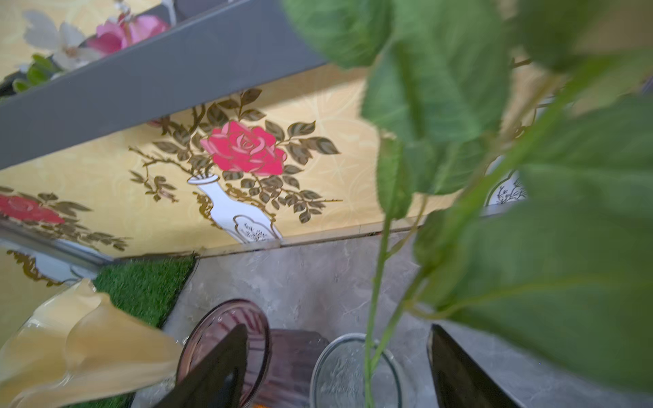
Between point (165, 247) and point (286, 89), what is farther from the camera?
point (165, 247)

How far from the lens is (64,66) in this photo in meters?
0.17

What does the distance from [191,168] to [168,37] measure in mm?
338

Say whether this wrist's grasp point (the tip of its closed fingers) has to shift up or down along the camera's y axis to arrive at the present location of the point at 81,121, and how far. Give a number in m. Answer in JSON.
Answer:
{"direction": "up", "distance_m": 0.103}

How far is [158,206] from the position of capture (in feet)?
1.61

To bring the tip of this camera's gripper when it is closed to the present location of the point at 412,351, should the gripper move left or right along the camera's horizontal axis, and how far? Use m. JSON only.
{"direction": "right", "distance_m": 0.120}

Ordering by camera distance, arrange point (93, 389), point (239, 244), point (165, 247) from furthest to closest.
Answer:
1. point (165, 247)
2. point (239, 244)
3. point (93, 389)

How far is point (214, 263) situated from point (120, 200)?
0.746 feet

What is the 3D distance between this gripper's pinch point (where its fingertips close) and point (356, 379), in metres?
0.14

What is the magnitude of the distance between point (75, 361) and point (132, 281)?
41.3 cm

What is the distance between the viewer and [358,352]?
0.20 m

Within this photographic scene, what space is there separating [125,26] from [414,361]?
0.46 m

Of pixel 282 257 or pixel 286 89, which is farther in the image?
pixel 282 257

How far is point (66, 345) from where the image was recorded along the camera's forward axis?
0.833 feet

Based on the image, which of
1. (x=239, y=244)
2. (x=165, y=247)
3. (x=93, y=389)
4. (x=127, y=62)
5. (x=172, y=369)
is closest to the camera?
(x=127, y=62)

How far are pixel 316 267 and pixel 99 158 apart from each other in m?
0.43

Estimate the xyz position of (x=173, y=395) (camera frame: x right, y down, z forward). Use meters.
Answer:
(-0.042, 0.047, 0.060)

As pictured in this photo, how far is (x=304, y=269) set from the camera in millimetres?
487

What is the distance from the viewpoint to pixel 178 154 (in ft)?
1.26

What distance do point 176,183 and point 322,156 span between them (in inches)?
11.47

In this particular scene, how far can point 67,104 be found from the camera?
5.65 inches

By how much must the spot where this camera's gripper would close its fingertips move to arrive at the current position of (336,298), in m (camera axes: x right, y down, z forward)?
(0.004, 0.112, 0.337)

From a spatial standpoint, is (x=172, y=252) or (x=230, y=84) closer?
(x=230, y=84)

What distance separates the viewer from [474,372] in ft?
0.22

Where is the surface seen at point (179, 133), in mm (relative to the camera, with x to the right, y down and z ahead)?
(-239, -103, 354)

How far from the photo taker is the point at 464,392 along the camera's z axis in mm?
66

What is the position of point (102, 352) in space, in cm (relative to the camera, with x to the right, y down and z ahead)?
(-28.5, 16.9, 28.2)
